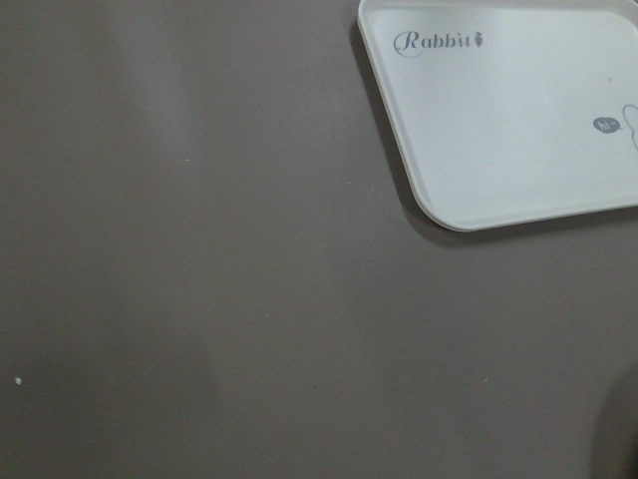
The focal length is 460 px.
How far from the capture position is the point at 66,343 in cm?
25.4

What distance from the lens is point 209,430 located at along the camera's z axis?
0.252m

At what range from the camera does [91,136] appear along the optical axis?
11.83 inches

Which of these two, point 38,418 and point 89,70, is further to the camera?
point 89,70

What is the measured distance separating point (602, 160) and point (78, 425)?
0.418m

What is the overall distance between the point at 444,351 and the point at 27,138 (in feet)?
0.971

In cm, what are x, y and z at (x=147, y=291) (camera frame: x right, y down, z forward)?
(-10.1, 2.9, 27.2)

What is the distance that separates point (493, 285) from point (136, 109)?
27.2 cm

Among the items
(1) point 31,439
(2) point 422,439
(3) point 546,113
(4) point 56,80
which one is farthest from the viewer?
(3) point 546,113

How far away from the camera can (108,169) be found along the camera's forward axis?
0.967 ft

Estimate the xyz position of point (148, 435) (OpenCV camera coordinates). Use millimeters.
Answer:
(-91, 102, 245)

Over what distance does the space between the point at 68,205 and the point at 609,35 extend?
19.46 inches

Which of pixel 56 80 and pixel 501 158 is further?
pixel 501 158

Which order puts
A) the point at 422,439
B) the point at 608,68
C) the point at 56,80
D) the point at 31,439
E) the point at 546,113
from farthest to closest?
1. the point at 608,68
2. the point at 546,113
3. the point at 56,80
4. the point at 422,439
5. the point at 31,439

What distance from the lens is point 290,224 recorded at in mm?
306

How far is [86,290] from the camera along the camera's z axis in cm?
26.5

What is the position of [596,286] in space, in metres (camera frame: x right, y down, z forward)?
(0.201, 0.032, 0.336)

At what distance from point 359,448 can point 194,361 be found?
106 mm

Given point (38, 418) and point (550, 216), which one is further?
point (550, 216)

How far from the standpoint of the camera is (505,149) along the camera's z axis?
1.197 feet

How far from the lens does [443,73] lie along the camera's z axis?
38.1 cm

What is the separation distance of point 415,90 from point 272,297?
0.204 meters

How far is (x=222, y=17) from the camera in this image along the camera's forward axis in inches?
14.11
